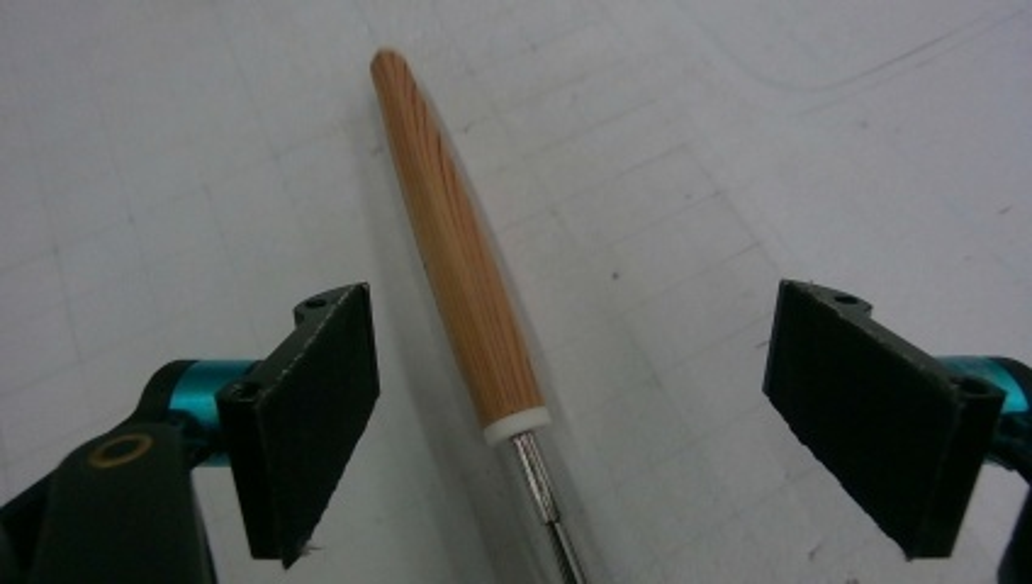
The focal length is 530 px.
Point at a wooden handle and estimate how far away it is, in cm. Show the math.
Position in the image: (475, 307)
Edges: (420, 244), (475, 224)
Span in pixels = √((475 − 420)² + (244 − 224)²) = 59 px
Physical span ≈ 1.5 cm
Distance = focal length × physical span ÷ span in pixels = 530 × 1.5 ÷ 59 = 13.5 cm
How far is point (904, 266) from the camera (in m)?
0.149
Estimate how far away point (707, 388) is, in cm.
14.0
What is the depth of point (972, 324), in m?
0.143
